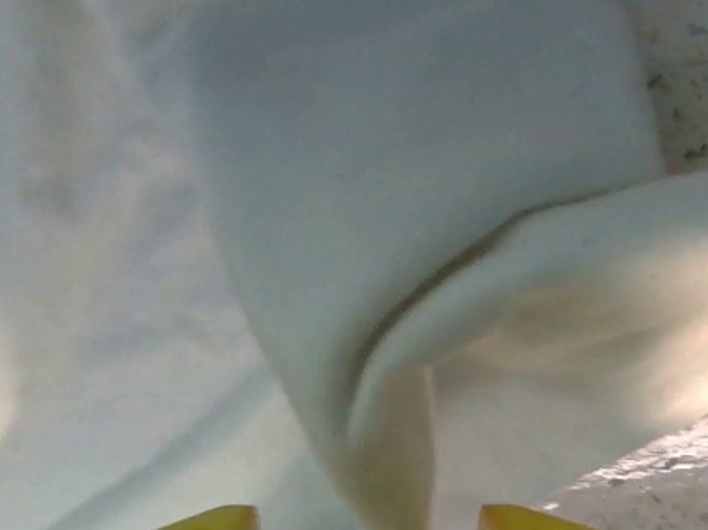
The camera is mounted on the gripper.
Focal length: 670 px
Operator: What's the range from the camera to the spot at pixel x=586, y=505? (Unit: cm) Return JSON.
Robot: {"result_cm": 13.4}
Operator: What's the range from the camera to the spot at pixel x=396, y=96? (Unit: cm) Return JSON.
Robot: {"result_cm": 11.0}
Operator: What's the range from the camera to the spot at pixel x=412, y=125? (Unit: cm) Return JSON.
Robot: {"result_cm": 10.8}
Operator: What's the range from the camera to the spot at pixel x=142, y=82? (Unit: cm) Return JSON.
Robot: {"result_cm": 14.6}
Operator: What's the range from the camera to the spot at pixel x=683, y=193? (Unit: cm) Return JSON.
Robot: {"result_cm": 9.3}
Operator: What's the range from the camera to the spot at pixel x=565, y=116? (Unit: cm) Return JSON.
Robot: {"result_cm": 10.2}
